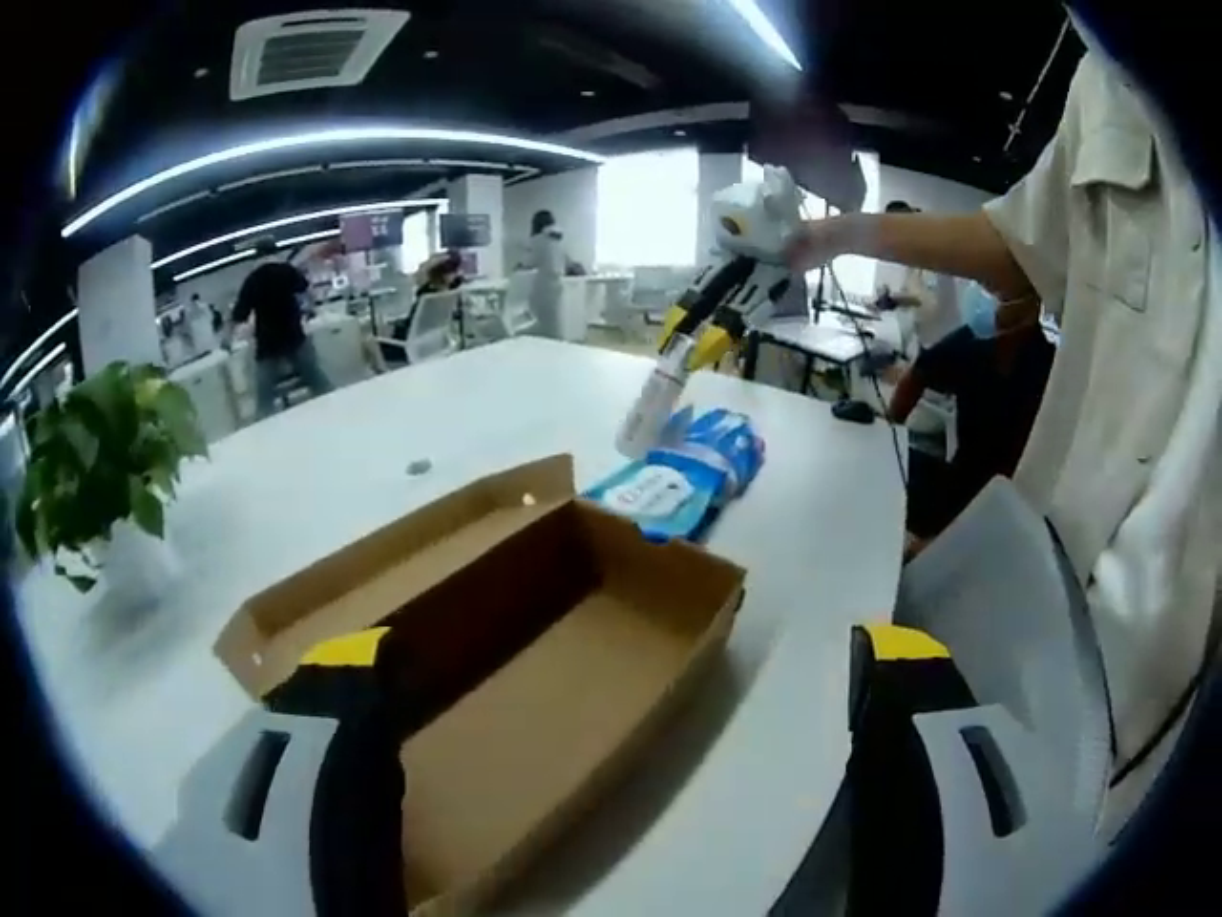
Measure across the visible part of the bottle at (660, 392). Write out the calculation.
Physical size ≈ 12.1 cm
Endpoints: (628, 457), (688, 337)
Size in the image = √((688 − 628)² + (457 − 337)²) = 134 px
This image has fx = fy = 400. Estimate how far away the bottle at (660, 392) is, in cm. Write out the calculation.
Depth = focal length × physical size / size in the image = 400 × 12.1 / 134 = 36.1 cm
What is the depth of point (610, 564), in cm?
33.0
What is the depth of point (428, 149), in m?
3.60
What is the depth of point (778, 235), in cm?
28.4
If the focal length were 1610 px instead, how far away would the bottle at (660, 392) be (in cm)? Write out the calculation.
Depth = focal length × physical size / size in the image = 1610 × 12.1 / 134 = 145.4 cm
